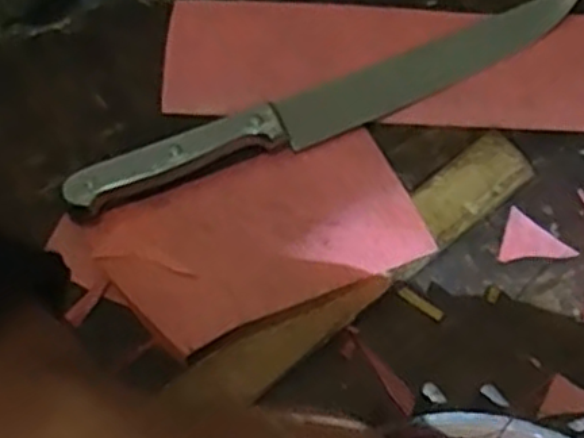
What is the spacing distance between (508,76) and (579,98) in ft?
0.129

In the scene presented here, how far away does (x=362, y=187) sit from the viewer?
1.385 ft

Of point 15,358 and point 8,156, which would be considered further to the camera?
point 8,156

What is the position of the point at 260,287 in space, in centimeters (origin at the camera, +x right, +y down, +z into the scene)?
(-1.5, 3.2, 38.7)

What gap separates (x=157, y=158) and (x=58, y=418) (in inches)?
10.44

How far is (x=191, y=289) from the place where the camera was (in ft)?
1.298

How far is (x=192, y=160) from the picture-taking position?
43.0cm

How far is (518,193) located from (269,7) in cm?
17.3

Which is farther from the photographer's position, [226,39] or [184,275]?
[226,39]

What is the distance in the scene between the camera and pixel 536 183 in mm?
430

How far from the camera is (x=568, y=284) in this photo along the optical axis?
40.9 cm

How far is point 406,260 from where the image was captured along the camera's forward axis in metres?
0.399

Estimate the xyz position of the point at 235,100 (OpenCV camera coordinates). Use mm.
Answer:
(-29, -61, 449)

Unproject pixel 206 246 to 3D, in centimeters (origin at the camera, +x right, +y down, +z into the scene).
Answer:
(-4.1, 1.4, 40.4)

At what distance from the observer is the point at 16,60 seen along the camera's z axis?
46.9 centimetres

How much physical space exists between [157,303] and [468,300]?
153 millimetres

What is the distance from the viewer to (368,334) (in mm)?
401

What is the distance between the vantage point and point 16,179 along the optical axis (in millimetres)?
443

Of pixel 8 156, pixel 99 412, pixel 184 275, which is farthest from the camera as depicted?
pixel 8 156

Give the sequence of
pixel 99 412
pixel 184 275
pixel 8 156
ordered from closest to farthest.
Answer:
pixel 99 412 < pixel 184 275 < pixel 8 156

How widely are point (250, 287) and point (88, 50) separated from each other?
0.568 ft

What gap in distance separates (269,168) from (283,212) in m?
0.030
